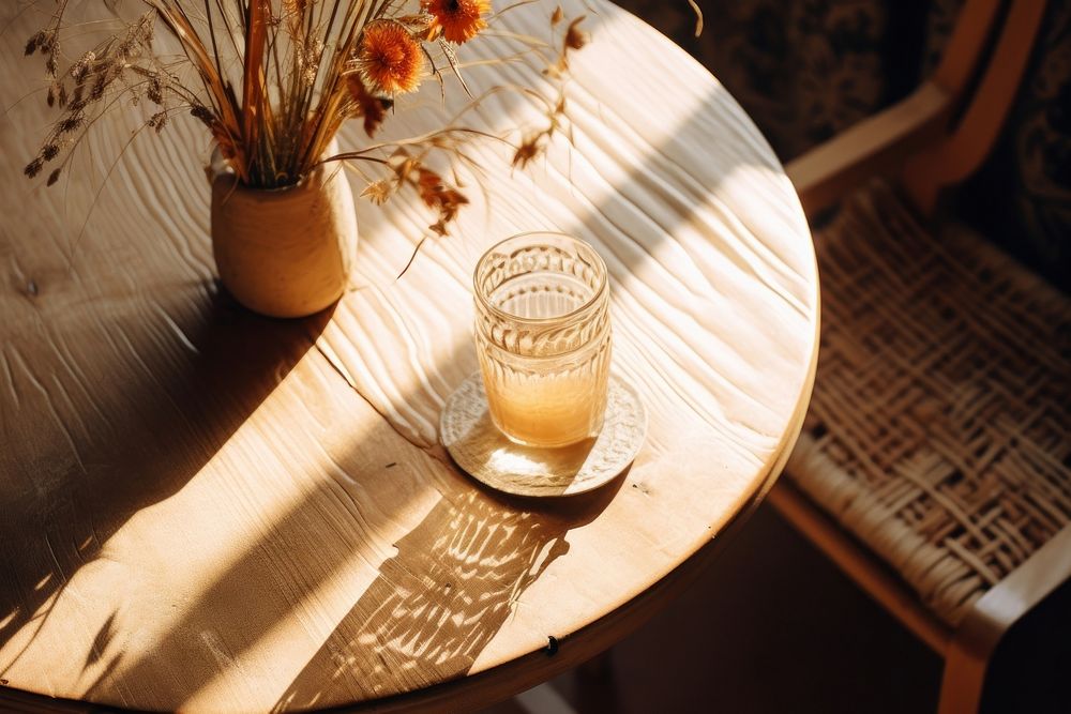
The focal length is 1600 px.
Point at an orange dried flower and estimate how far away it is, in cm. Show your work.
Position in the image: (390, 58)
Edges: (373, 23), (406, 91)
Span in pixels = √((406 − 373)² + (91 − 23)²) = 76 px
Actual span ≈ 4.0 cm
Distance = focal length × actual span ÷ span in pixels = 1600 × 4.0 ÷ 76 = 84.2 cm
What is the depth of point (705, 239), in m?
1.07
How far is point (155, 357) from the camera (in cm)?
102.0
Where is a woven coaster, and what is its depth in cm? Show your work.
Position in the image: (538, 461)
Edges: (439, 438), (638, 446)
Span in pixels = √((638 − 439)² + (446 − 438)²) = 199 px
Actual span ≈ 12.0 cm
Distance = focal length × actual span ÷ span in pixels = 1600 × 12.0 ÷ 199 = 96.5 cm
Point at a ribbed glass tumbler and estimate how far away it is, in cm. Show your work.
Position in the image: (544, 338)
Edges: (536, 233), (551, 445)
Span in pixels = √((551 − 536)² + (445 − 233)²) = 213 px
Actual span ≈ 12.5 cm
Distance = focal length × actual span ÷ span in pixels = 1600 × 12.5 ÷ 213 = 93.9 cm
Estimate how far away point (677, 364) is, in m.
1.00
